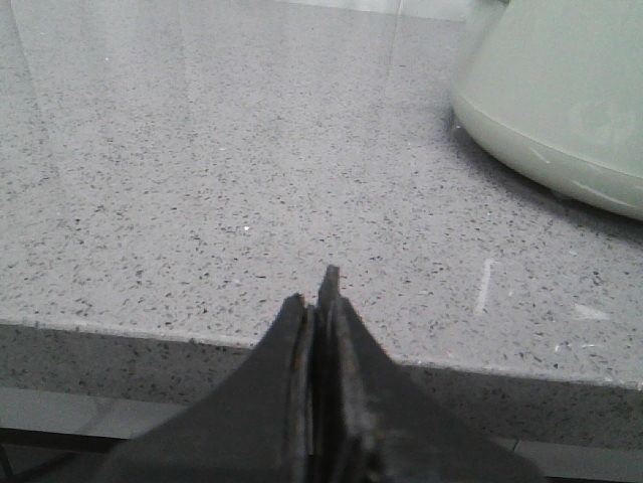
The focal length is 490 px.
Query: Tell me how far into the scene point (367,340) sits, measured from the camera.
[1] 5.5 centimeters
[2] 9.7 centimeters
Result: 2
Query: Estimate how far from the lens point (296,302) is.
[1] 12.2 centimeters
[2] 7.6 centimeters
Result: 1
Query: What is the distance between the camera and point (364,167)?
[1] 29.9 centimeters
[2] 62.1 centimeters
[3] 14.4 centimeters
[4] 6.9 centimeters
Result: 1
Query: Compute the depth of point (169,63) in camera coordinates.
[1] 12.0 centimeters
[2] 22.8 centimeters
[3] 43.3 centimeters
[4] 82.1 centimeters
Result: 3
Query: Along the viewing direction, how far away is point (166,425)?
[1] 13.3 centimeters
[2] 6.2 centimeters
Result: 2
